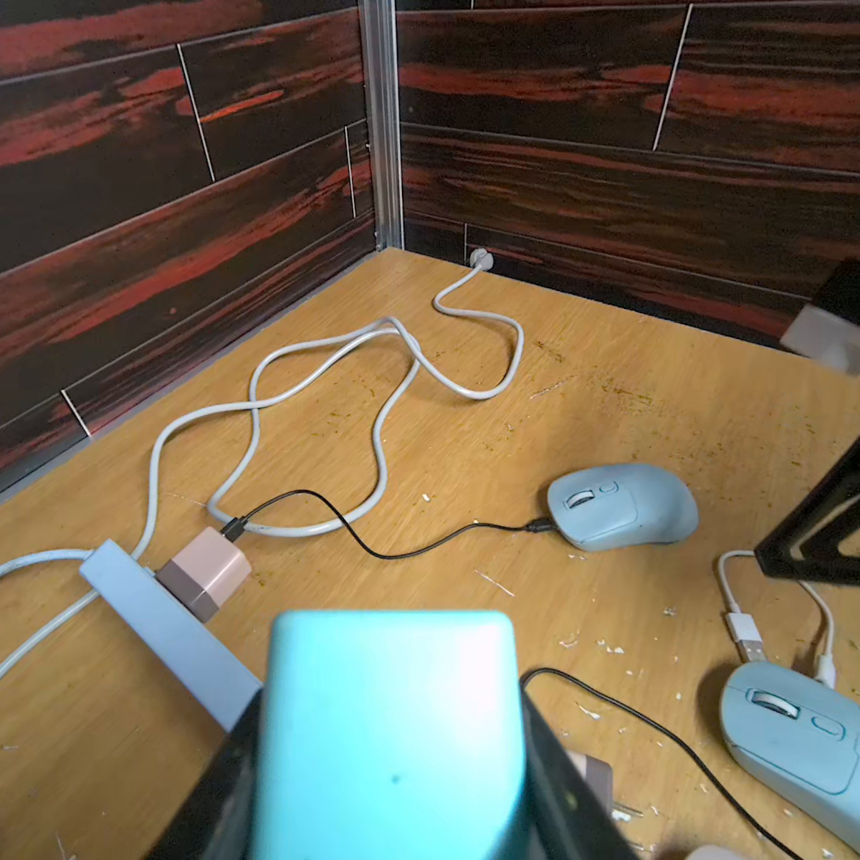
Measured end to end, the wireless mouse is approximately 9.8 cm.
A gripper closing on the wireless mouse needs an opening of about 5.5 cm.
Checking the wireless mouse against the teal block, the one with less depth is the teal block.
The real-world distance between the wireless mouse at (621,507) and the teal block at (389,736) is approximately 31.5 cm.
